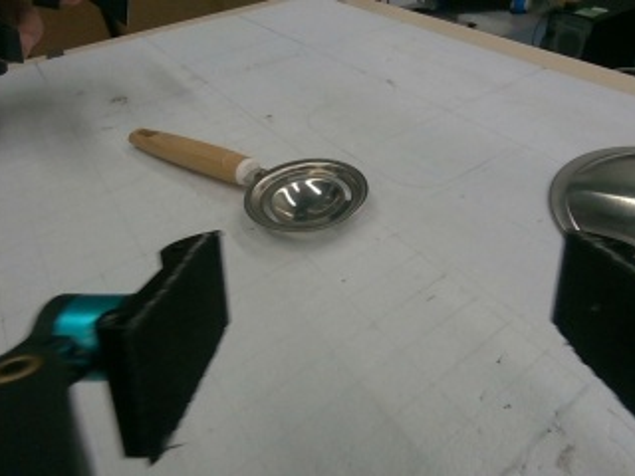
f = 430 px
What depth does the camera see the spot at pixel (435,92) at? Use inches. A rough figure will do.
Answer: 15 in
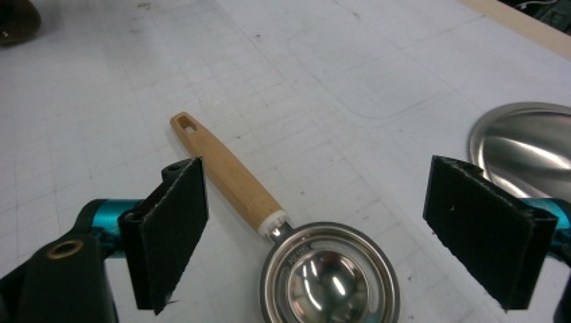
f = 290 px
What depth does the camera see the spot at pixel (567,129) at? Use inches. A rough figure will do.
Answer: 9 in
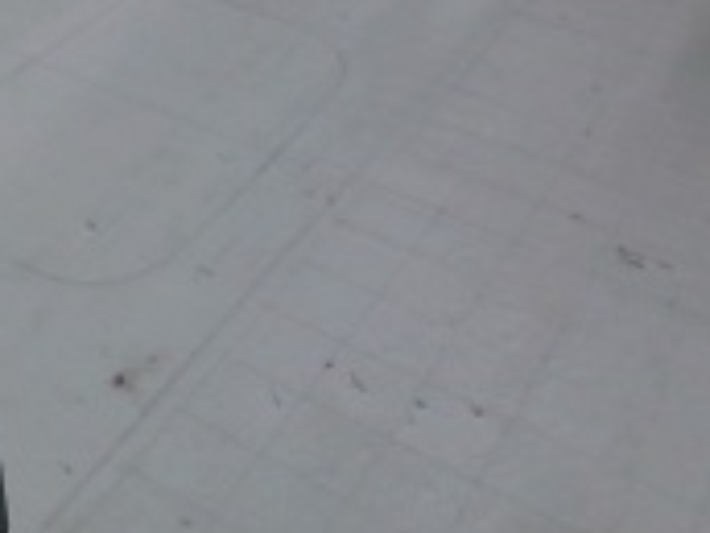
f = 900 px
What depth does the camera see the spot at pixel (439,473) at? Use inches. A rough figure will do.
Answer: 8 in
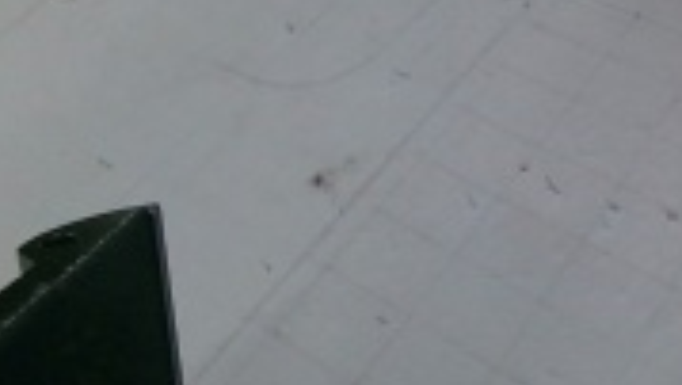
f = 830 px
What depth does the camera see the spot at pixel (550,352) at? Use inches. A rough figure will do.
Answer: 7 in
